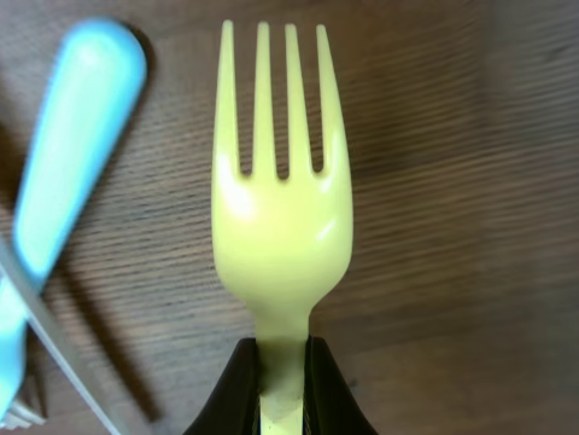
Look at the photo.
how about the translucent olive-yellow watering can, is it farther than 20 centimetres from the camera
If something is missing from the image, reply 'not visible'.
not visible
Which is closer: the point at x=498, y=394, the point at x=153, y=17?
The point at x=153, y=17
